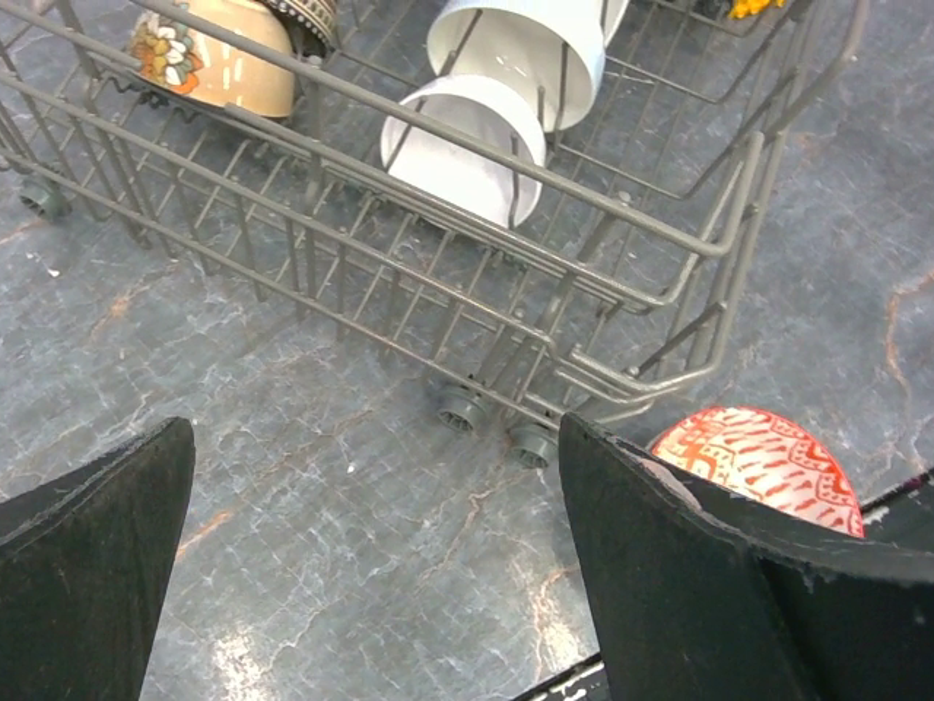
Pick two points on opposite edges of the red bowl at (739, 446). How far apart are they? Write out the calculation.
Real size ≈ 9.5 cm
Opposite edges: (681, 422), (856, 495)
Size in the image = √((856 − 681)² + (495 − 422)²) = 190 px
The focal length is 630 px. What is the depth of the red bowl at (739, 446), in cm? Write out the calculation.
Distance from the camera = focal length × real size ÷ size in the image = 630 × 9.5 ÷ 190 = 31.5 cm
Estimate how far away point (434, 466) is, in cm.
40.9
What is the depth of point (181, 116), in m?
0.505
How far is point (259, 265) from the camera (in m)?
0.463
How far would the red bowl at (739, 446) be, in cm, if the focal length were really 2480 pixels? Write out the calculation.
Distance from the camera = focal length × real size ÷ size in the image = 2480 × 9.5 ÷ 190 = 124.0 cm
